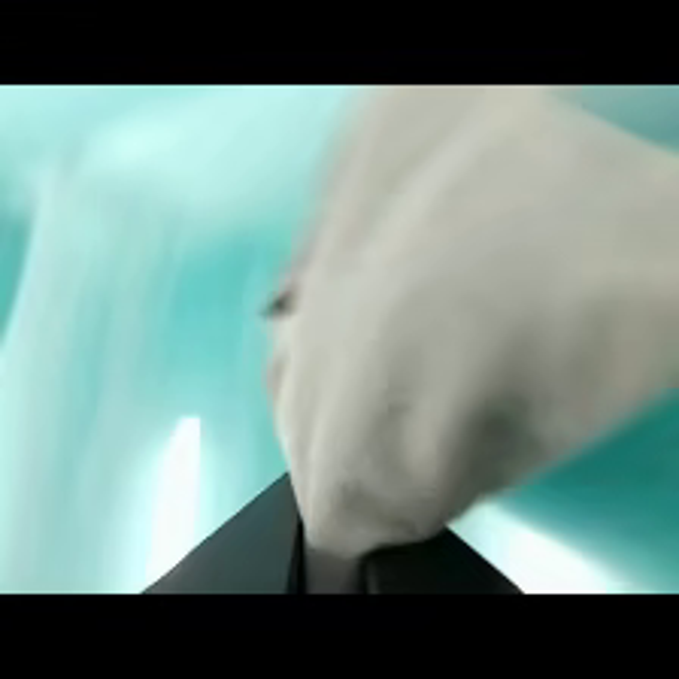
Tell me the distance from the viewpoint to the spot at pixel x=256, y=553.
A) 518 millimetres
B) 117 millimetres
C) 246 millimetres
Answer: B
